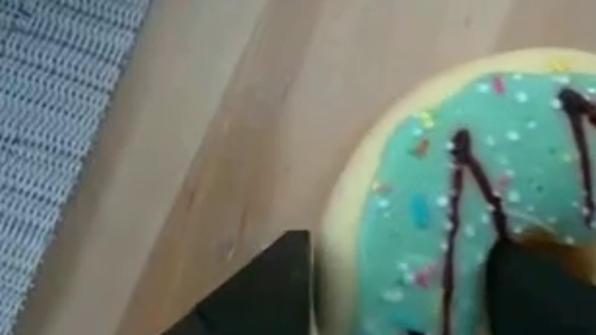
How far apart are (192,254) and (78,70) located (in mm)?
37

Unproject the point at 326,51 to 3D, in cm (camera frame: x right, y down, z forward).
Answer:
(0.6, -2.2, 11.8)

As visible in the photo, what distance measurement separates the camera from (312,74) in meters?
0.12

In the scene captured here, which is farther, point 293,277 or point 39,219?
point 39,219

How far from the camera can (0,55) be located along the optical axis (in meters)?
0.11

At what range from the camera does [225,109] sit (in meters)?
0.12

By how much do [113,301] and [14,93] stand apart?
0.04m

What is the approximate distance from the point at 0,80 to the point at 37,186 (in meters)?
0.02

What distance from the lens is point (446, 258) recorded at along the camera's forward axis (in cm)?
8.9

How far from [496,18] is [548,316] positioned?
2.64 inches

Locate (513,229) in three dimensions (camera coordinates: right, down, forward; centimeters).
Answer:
(3.2, 0.9, 9.0)

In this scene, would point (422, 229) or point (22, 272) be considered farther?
point (22, 272)

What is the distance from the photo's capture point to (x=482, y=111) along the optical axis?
0.293 ft

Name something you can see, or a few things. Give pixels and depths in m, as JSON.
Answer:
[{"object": "green donut", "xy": [577, 225], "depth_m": 0.092}]

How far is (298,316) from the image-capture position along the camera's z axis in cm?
8.5

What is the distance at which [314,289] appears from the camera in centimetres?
9.9

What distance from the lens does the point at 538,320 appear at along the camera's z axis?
0.267 ft
